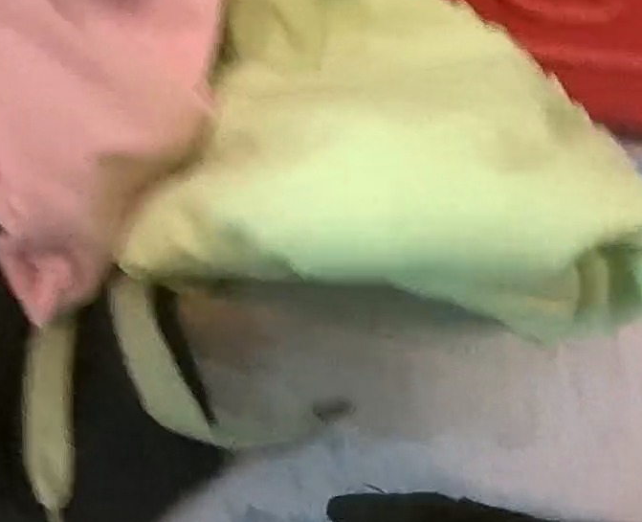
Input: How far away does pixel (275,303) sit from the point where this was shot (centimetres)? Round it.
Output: about 21cm
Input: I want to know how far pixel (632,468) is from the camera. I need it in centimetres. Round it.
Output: about 16cm
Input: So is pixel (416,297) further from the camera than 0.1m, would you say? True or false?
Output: true
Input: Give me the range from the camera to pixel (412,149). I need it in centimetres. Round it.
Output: about 13cm
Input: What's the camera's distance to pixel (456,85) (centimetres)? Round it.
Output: about 14cm
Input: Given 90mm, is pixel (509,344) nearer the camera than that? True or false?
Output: false
